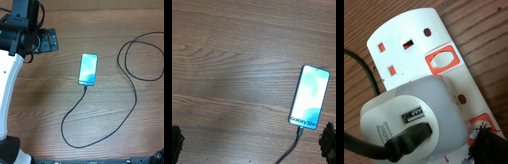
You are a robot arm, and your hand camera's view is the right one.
Q1. How far are the gripper fingertips from the free outlet at (401, 52)?
A1. 64 millimeters.

Q2. What is the depth gap between the gripper fingertips and the red switch at (478, 124), along the approach direction only?
A2. 8 millimeters.

Q3. Would lining up on the red switch at (478, 124) mean heading right? True or false?
A3. True.

Q4. Robot, is the white adapter at (415, 115) under 41 millimeters from your finger tips? True or false?
A4. True.

